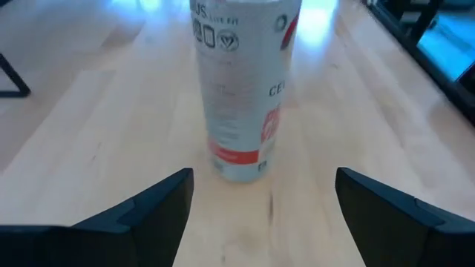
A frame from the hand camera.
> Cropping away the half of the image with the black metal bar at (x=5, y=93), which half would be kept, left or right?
right
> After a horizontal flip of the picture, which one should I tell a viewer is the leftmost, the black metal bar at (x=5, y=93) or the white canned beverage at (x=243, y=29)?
the white canned beverage
